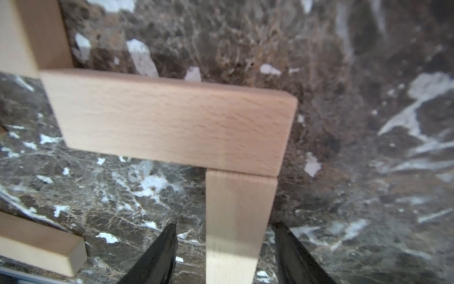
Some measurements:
Q: how far the bottom plank @ column 240, row 194 from gripper fingers
Measure in cm.
A: roughly 4 cm
